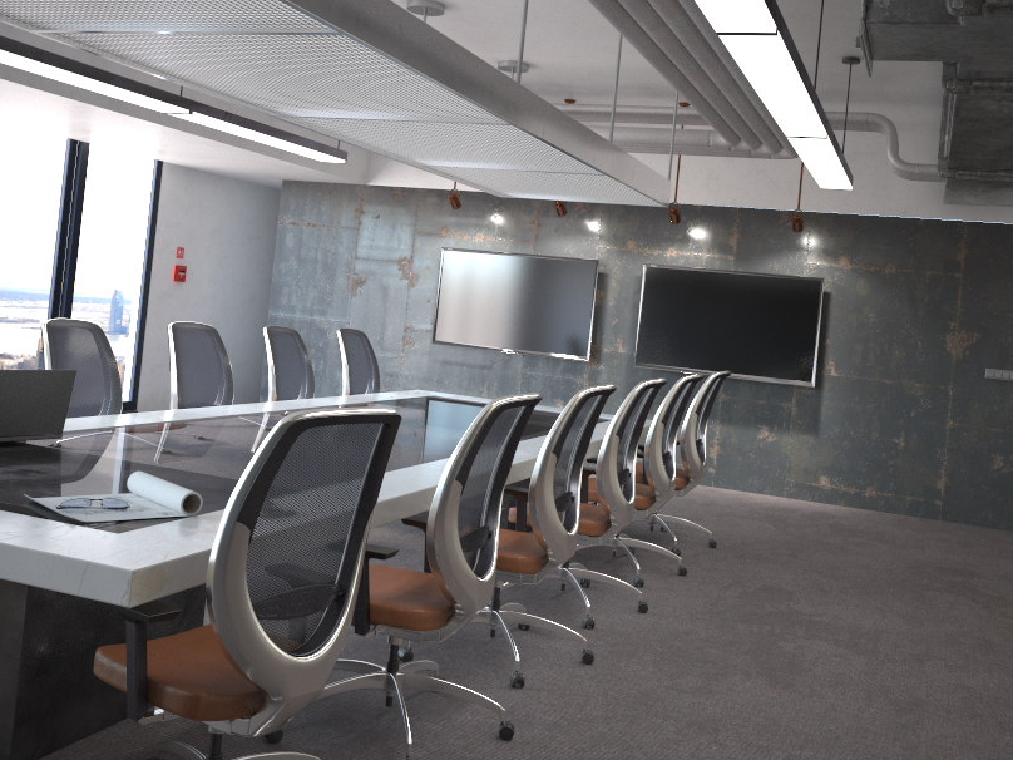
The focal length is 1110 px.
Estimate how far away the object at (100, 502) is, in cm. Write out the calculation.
Endpoints: (57, 505), (130, 505)
Real size: about 20.6 cm
Size in pixels = 130 - 57 = 73 px
Depth = focal length * real size / size in pixels = 1110 * 20.6 / 73 = 313.2 cm
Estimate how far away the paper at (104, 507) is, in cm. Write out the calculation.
Endpoints: (35, 503), (196, 491)
Real size: about 46.6 cm
Size in pixels = sqrt((196 - 35)^2 + (503 - 491)^2) = 161 px
Depth = focal length * real size / size in pixels = 1110 * 46.6 / 161 = 321.3 cm
